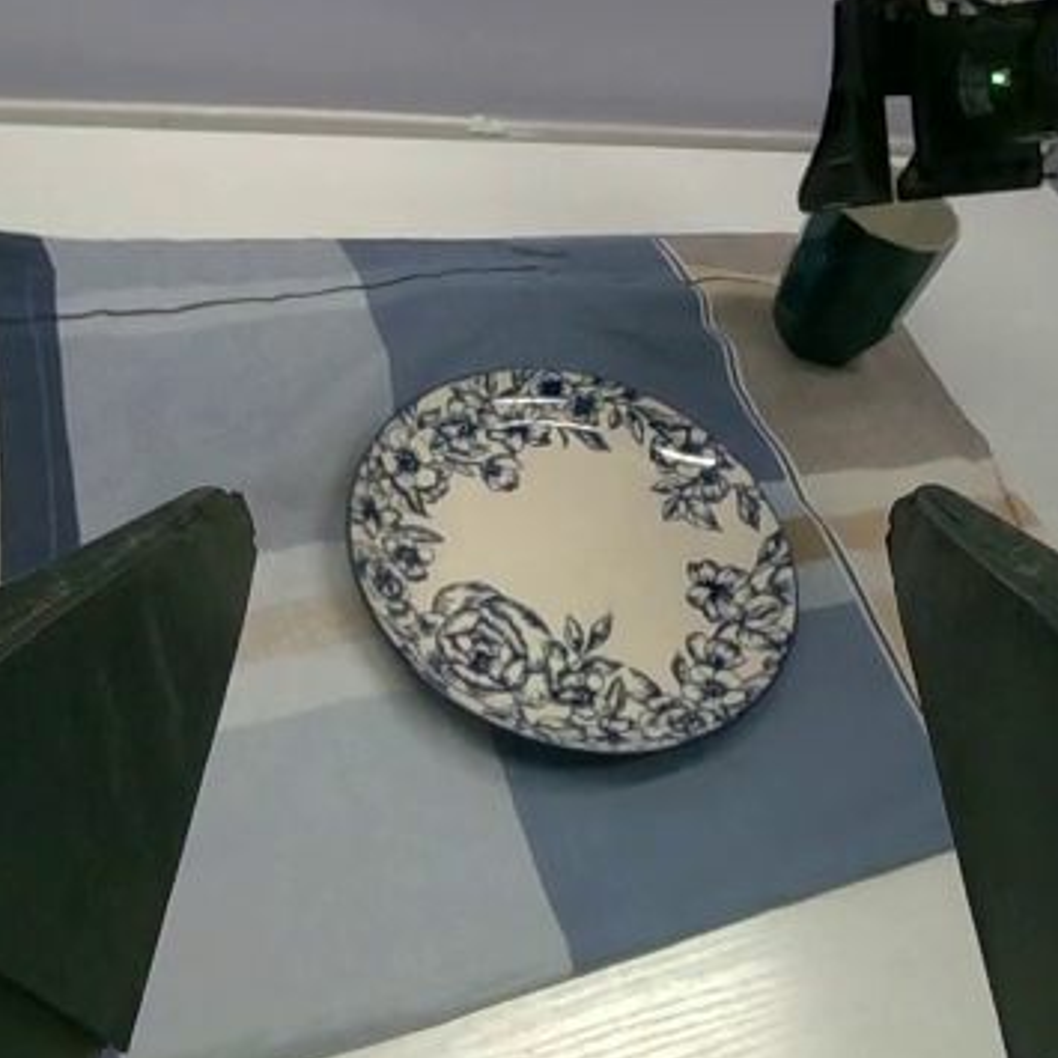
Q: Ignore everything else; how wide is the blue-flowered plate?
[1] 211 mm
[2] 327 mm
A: 1
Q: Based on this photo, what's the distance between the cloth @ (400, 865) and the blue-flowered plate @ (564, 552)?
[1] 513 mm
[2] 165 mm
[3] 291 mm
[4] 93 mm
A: 2
